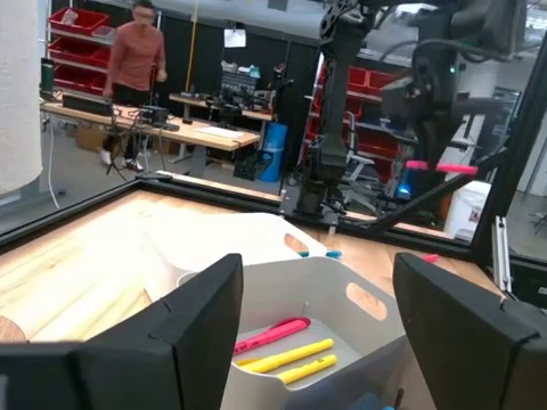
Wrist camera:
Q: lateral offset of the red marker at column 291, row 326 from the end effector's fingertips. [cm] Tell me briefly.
Roughly 0.8 centimetres left for the red marker at column 291, row 326.
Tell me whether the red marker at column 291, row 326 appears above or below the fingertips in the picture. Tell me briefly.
In the picture, the red marker at column 291, row 326 is below the fingertips.
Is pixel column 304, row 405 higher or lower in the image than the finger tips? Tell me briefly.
Pixel column 304, row 405 is lower in the image.
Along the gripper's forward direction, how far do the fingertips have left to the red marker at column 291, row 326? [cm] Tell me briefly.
About 24.0 centimetres along the axis.
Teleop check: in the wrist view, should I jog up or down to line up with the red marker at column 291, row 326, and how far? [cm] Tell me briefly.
It's 20.4 centimetres down.
